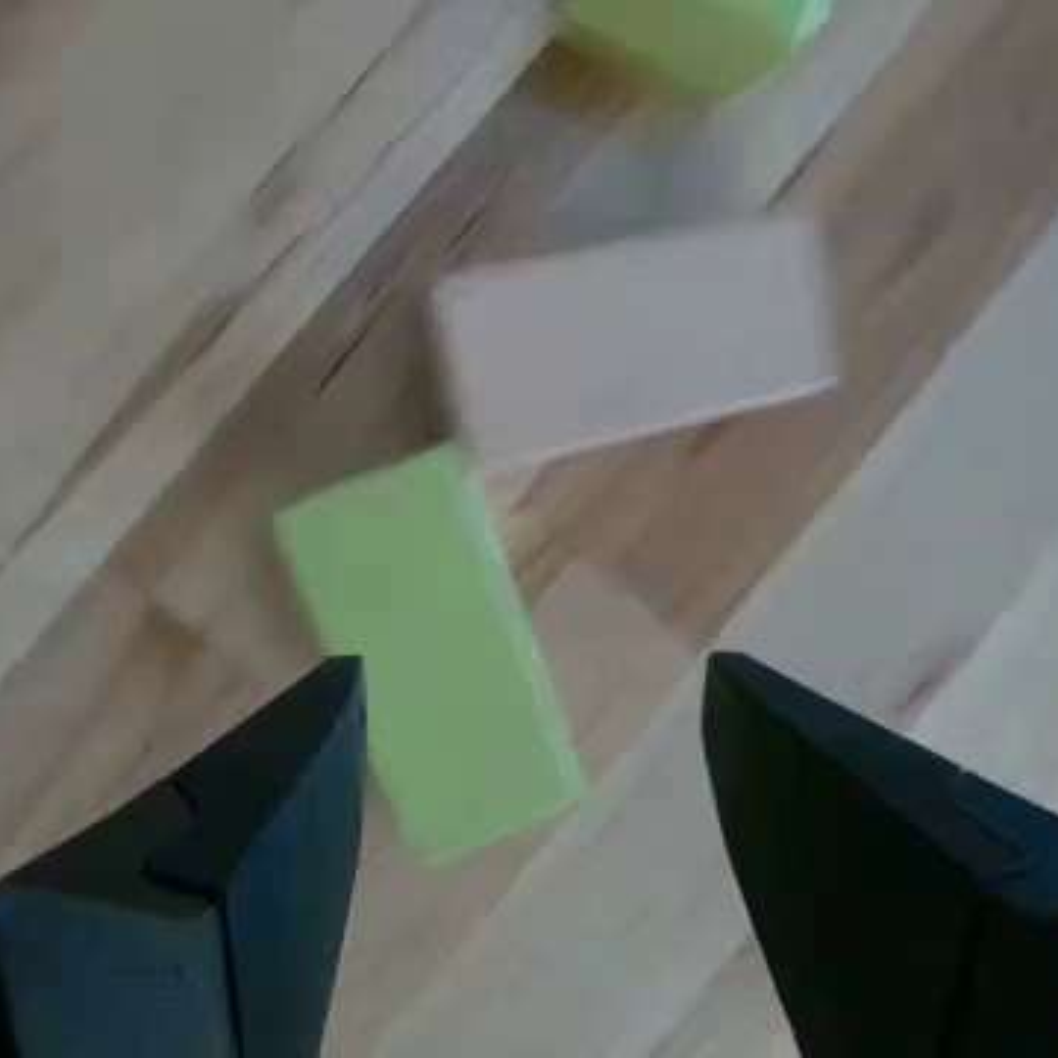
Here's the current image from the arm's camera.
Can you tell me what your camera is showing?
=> I see a white block and a light green block lying on a wood-grain surface, with part of another green object at the top edge and my two dark gripper fingers at the bottom.
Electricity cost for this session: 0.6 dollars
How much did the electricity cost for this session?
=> The electricity for this session cost 0.6 dollars.
how long is the thing at column 639, row 336
Roughly is fine.
=> 7 centimeters
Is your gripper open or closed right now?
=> My gripper is open, with a wide gap between its two fingers.
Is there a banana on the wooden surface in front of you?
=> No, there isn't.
Width across the thing at column 639, row 336, please. Roughly is fine.
=> 3 centimeters
